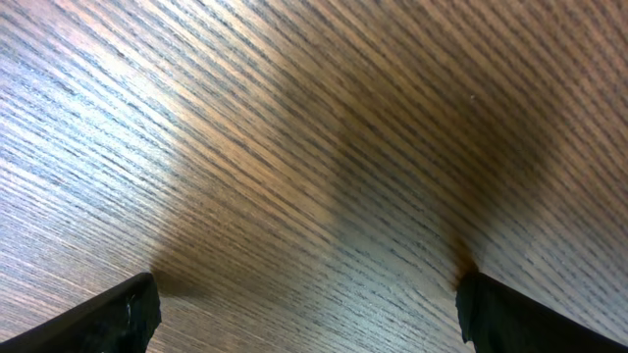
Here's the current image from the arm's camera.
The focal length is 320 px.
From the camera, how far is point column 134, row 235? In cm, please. 9.3 cm.
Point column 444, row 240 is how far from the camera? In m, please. 0.091 m.
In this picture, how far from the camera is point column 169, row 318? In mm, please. 107 mm.
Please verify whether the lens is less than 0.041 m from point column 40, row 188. No.
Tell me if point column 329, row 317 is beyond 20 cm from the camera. No.
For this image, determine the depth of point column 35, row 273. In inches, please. 4.0 in.
